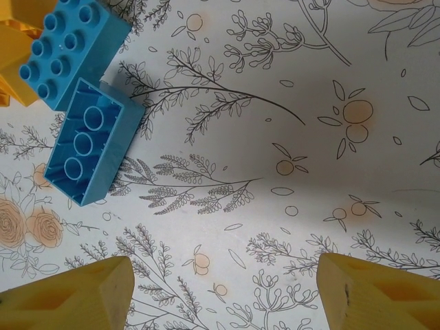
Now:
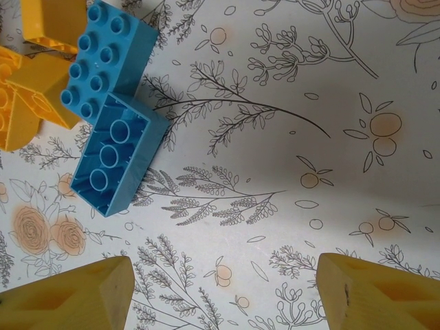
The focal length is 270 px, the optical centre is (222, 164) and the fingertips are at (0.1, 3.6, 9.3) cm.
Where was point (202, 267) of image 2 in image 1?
[180, 256]
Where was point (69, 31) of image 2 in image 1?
[39, 12]
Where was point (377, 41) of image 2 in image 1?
[350, 29]
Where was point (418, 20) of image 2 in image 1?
[388, 8]
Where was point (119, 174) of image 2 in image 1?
[93, 162]
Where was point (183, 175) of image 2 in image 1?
[161, 163]
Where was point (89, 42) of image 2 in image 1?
[56, 23]
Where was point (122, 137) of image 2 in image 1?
[96, 124]
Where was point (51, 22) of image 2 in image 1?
[20, 2]
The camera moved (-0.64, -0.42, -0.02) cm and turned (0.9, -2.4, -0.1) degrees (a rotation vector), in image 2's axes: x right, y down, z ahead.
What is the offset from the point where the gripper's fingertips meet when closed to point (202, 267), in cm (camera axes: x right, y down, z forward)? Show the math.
In image 1: (180, 256)
Lens distortion: small
Without the rotation = (180, 256) rotated by (-0.9, 2.4, 0.1) degrees = (191, 260)
Shift in x = 191 − 202 = -11 px
Pixels from centre = 191 − 222 = -31 px
Depth = (focal length × move right − pixels from centre × move ahead) ÷ shift = (270 × (-0.64) − (-31) × (-0.02)) ÷ (-11) = (-172.8 − 0.62) ÷ (-11) = -173.42 ÷ (-11) = 15.8 cm
Right of the camera = (x − centre x) × depth ÷ focal length = (202 − 222) × 15.8 ÷ 270 = -1.2 cm
Down from the camera = (y − centre y) × depth ÷ focal length = (267 − 164) × 15.8 ÷ 270 = 6.0 cm
Offset = (right, down, depth) − fingertips = (-1.2, 6.0, 15.8) − (0.1, 3.6, 9.3) = (-1.3, 2.4, 6.5) cm
Between the fingers? no
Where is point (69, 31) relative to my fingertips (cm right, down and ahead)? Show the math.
In image 1: (39, 12)
Lens distortion: small, but there's too little parallax to triangulate reliably
Estimated depth ≈ 15.7 cm
Right of the camera ≈ -9.0 cm
Down from the camera ≈ -7.9 cm
Offset = (right, down, depth) − fingertips = (-9.0, -7.9, 15.7) − (0.1, 3.6, 9.3) = (-9.1, -11.5, 6.4) cm
Between the fingers? no
